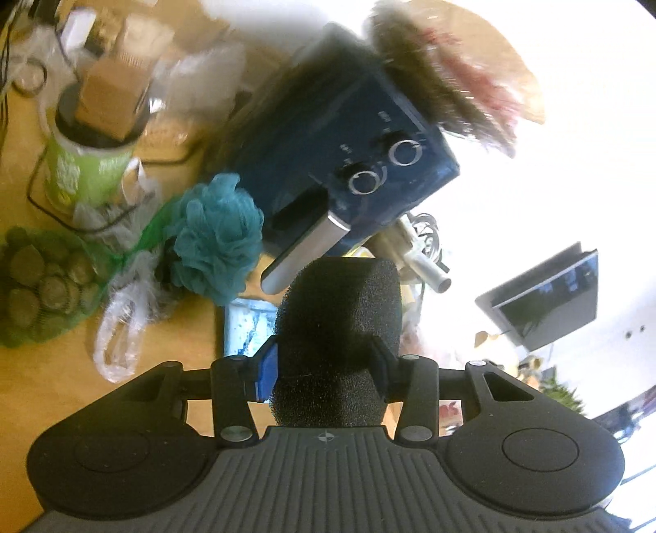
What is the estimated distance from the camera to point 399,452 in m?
0.052

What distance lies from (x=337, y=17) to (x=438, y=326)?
0.625 m

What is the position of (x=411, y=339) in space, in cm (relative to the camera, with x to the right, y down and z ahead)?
(15.4, 12.1, 52.3)

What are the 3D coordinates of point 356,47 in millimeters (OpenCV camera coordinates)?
(31, -225, 245)

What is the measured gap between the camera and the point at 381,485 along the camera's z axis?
0.044 meters

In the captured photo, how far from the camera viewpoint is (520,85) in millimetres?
213

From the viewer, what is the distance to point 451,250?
3.227 ft

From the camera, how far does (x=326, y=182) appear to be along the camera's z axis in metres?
0.307

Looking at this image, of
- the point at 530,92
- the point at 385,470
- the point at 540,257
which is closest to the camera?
the point at 385,470

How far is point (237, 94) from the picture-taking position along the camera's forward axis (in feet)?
1.349

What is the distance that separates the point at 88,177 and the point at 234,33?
0.434m

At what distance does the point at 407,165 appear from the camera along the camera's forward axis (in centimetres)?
29.6

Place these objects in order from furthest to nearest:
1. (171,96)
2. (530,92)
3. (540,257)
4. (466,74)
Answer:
(540,257) → (171,96) → (530,92) → (466,74)

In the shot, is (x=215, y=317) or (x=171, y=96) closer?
(x=215, y=317)

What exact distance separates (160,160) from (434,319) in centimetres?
52.8

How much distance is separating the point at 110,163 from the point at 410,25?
0.290m

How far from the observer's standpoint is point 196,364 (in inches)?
10.75

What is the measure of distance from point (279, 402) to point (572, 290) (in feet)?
4.843

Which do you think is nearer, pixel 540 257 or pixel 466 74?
pixel 466 74

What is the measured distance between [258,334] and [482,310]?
113.7 cm

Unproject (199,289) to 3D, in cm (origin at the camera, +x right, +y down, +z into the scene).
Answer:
(-12.0, 1.7, 27.2)

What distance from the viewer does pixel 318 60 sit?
247 millimetres
